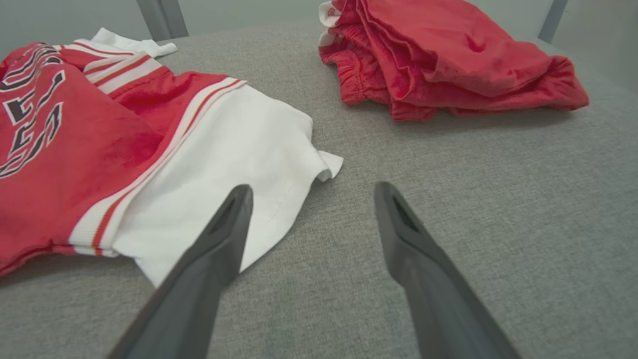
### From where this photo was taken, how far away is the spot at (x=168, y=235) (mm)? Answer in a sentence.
The camera sees the spot at (x=168, y=235) at a depth of 146 mm.

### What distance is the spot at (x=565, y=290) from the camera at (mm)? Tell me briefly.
The depth at the spot at (x=565, y=290) is 144 mm.

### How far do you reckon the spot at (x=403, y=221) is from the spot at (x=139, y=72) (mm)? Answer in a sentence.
The estimated distance from the spot at (x=139, y=72) to the spot at (x=403, y=221) is 228 mm.

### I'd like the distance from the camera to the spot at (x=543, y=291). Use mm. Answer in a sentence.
The distance between the lens and the spot at (x=543, y=291) is 143 mm.

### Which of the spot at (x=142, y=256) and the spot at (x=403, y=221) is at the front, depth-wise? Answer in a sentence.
When the spot at (x=142, y=256) and the spot at (x=403, y=221) are compared by distance to the camera, the closer is the spot at (x=403, y=221).

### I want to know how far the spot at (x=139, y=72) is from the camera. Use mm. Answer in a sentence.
Relative to the camera, the spot at (x=139, y=72) sits at a depth of 222 mm.

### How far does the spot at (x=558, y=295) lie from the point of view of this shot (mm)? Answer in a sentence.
In this image, the depth of the spot at (x=558, y=295) is roughly 143 mm.

